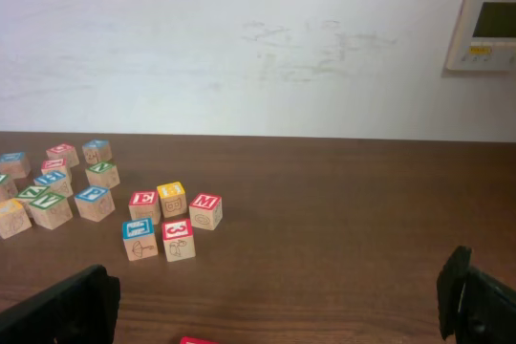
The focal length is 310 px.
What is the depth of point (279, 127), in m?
0.620
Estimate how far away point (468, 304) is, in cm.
7.9
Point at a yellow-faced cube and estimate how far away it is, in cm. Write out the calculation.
Pixel: (172, 194)
Opposite edges: (161, 201), (184, 197)
Size in pixels = √((184 - 161)² + (201 - 197)²) = 23 px
Real size ≈ 2.9 cm
Distance from the camera = focal length × real size / size in pixels = 310 × 2.9 / 23 = 39.1 cm
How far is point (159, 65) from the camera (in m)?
0.562
